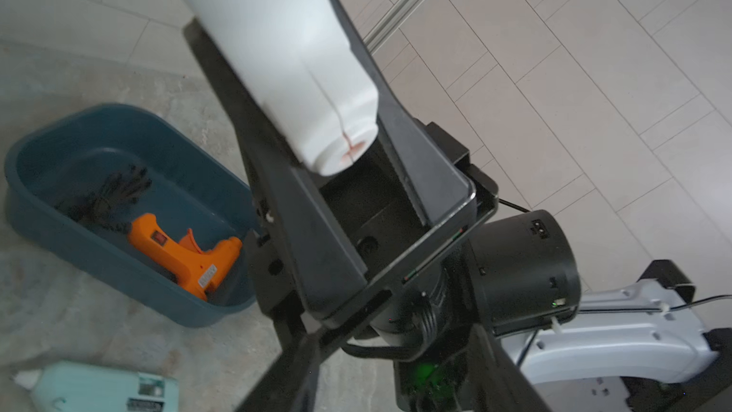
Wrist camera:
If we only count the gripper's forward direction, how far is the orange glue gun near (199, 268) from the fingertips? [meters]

0.211 meters

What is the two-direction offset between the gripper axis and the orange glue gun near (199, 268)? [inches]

left: 8.7 inches, down: 7.0 inches

